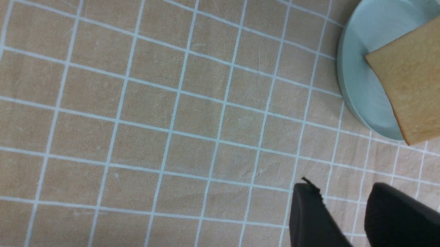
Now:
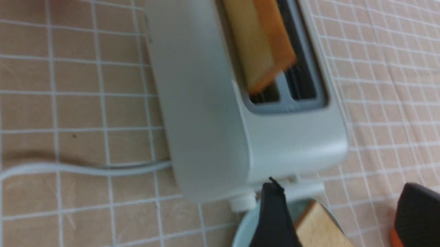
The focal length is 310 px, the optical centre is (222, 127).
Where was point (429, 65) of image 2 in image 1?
out of view
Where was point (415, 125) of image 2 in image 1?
out of view
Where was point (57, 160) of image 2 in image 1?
out of view
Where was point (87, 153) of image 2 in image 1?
out of view
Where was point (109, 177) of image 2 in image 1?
out of view
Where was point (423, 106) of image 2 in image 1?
out of view
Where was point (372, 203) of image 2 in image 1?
out of view
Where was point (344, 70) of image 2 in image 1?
out of view
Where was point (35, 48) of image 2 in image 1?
out of view
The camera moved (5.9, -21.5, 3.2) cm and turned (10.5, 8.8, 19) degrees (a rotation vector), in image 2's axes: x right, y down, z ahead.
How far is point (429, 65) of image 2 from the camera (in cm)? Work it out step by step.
Match in image 1: out of view, so can't triangulate
Depth ~ 78.2 cm
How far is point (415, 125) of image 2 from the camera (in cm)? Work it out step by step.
Match in image 1: out of view, so can't triangulate
Depth ~ 66.8 cm
